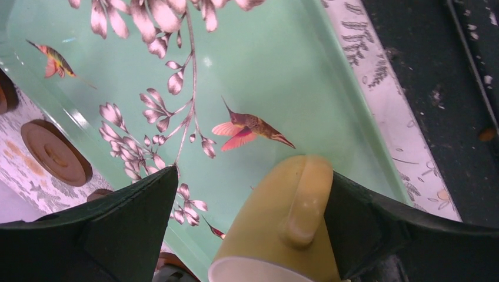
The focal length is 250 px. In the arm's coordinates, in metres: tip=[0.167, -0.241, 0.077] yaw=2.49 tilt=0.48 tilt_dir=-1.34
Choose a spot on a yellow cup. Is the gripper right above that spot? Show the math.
Yellow cup: at (274, 249)
Where the gripper would land: (278, 127)
Error right in the picture ≈ 0.026 m
Error up in the picture ≈ -0.021 m
Picture right, in the arm's axes = (cos(yaw), sin(yaw)) = (cos(2.49), sin(2.49)) = (-0.795, 0.606)
Picture up, in the arm's axes = (-sin(yaw), cos(yaw)) = (-0.606, -0.795)
Move = error right * picture right + error up * picture up = 0.026 * (-0.795, 0.606) + (-0.021) * (-0.606, -0.795) = (-0.008, 0.032) m
Target = tip + move = (0.167, -0.241) + (-0.008, 0.032) = (0.159, -0.209) m
Length of the move = sqrt((-0.008)^2 + 0.032^2) = 0.033 m
Lined up (within 0.02 m)? 0.033 >= 0.02, so no
